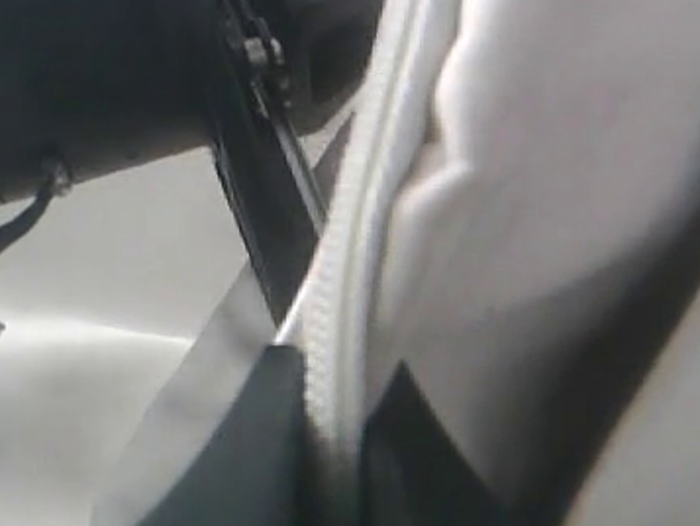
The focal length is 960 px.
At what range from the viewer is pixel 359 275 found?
3.98 inches

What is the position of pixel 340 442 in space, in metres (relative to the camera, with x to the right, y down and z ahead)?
(-0.001, 0.017, 0.097)

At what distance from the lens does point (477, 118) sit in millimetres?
111

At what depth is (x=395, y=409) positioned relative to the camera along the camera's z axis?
0.102 metres

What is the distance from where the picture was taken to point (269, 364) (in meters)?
0.113

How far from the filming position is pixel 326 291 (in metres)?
0.102

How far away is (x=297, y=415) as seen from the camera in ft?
0.326

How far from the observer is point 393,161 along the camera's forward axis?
105 mm

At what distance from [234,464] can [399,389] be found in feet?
0.074

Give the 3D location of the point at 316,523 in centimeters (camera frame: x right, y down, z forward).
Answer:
(-0.3, 2.5, 9.6)

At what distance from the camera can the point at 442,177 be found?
10.7cm

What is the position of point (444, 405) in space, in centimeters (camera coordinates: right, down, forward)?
(1.3, 2.0, 14.1)

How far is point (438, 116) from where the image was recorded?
11.1 centimetres
